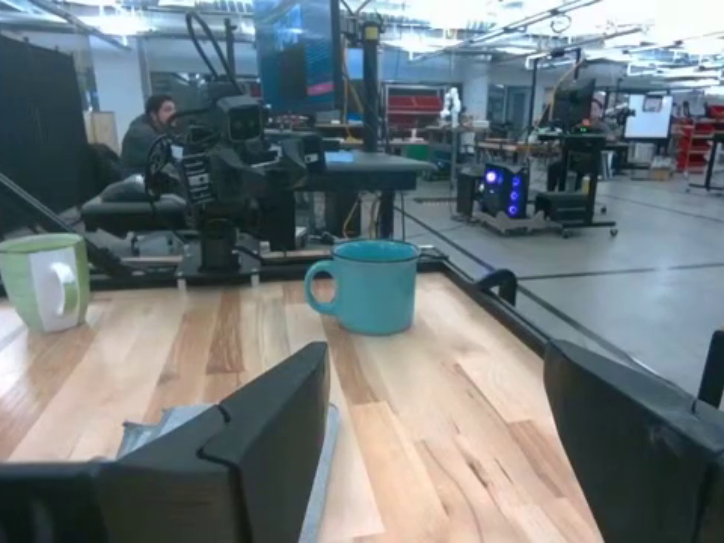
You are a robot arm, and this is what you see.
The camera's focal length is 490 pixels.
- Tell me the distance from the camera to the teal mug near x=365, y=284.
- 1.9 ft
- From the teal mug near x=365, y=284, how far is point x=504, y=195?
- 14.7 ft
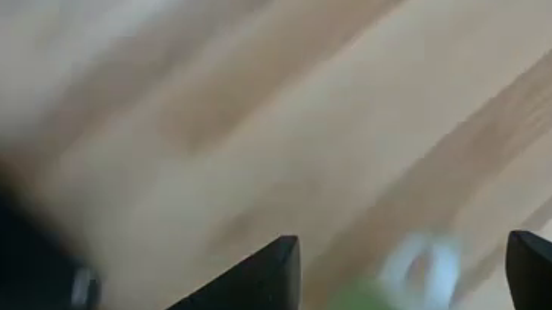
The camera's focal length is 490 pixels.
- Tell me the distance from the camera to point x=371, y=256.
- 1.1 ft
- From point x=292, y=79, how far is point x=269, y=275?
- 0.8 ft
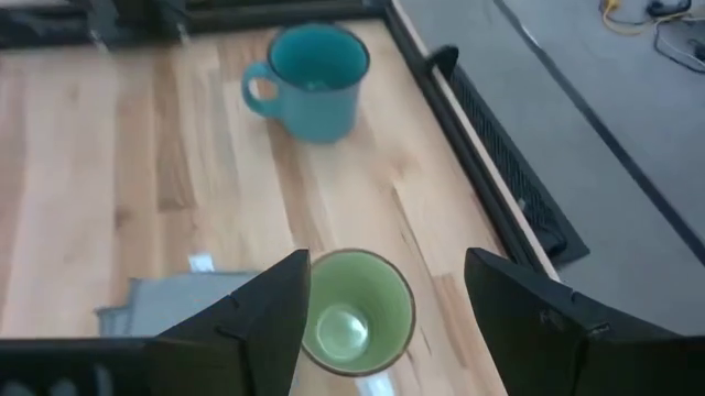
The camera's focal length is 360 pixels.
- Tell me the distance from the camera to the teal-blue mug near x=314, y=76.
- 1.5 ft
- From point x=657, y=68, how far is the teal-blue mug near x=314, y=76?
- 8.6 ft
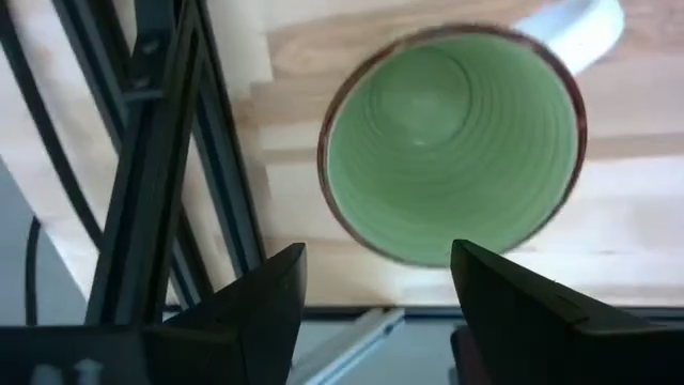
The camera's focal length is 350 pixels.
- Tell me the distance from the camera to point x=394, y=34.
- 0.7 ft
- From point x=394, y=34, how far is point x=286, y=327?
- 0.6 ft
